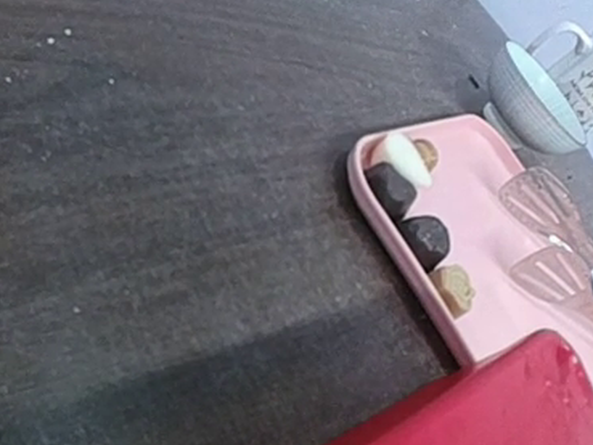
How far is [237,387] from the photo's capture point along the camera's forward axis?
0.173m

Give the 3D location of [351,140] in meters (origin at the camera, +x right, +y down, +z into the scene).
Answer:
(0.030, -0.045, 0.298)

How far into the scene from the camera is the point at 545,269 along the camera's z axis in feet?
1.067

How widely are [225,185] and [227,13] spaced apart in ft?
0.435

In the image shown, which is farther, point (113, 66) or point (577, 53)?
point (577, 53)

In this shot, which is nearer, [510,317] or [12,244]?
[12,244]

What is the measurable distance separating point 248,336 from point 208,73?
13.5 centimetres

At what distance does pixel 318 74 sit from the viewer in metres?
0.319

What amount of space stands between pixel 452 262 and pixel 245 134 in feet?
0.439

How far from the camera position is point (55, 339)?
0.144 meters

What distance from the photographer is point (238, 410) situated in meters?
0.168

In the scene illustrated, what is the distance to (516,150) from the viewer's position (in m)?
0.479

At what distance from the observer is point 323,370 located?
200mm

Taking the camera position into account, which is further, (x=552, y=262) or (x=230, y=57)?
(x=552, y=262)

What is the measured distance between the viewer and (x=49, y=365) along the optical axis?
139 millimetres

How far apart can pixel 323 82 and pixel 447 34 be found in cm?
29.2

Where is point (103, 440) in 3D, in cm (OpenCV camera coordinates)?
(-5.4, 6.1, 13.7)

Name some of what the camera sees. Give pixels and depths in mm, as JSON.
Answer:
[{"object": "chocolates", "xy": [425, 232], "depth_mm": 261}]
